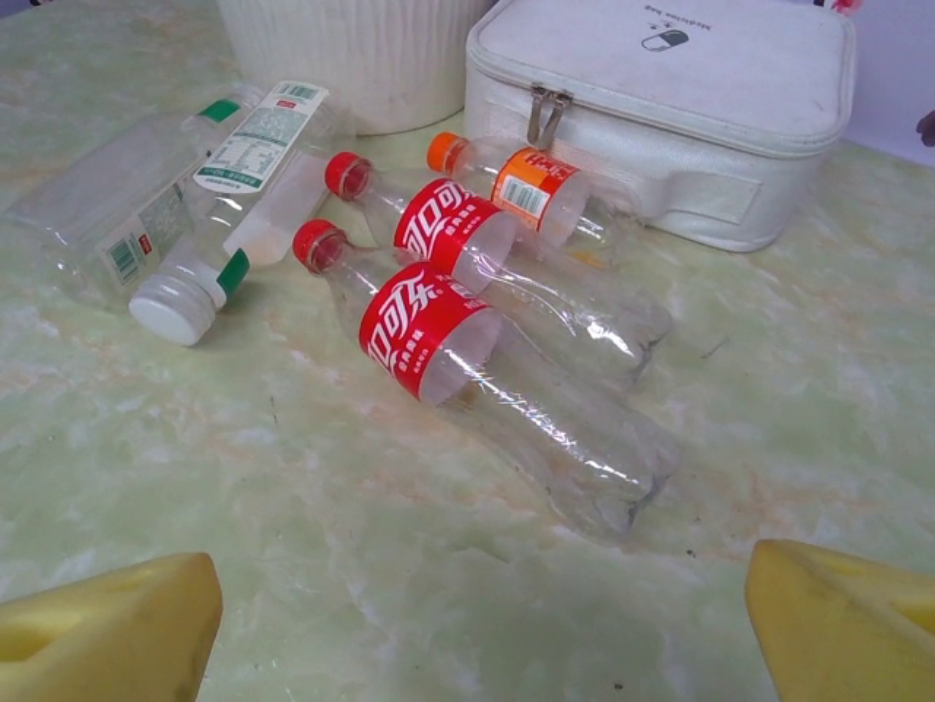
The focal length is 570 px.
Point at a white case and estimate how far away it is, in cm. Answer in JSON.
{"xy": [672, 103], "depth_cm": 35.0}
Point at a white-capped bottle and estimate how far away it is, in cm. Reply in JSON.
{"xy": [235, 220], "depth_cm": 32.6}
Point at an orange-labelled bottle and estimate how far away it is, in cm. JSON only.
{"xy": [533, 182], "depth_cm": 35.4}
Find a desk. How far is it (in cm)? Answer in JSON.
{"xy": [338, 556], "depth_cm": 26.3}
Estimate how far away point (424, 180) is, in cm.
34.1
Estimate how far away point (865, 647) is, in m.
0.066
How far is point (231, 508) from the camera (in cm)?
27.4
